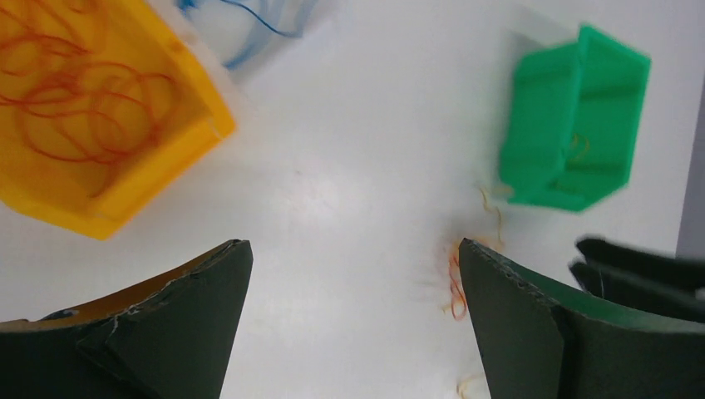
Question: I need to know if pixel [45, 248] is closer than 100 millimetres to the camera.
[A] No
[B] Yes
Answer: [A] No

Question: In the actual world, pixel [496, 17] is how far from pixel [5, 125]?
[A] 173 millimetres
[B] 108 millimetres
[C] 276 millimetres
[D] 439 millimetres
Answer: [D] 439 millimetres

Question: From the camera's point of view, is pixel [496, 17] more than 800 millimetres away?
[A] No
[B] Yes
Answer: [A] No

